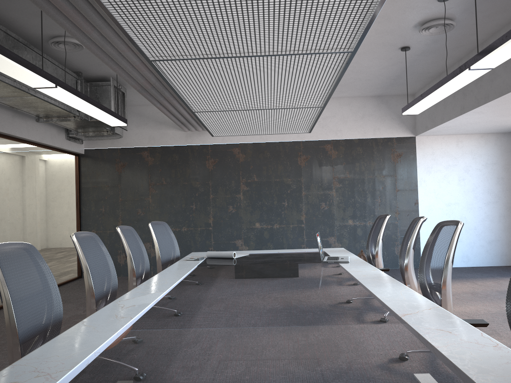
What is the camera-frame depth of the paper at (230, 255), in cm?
505.2
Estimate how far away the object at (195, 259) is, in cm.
478.6
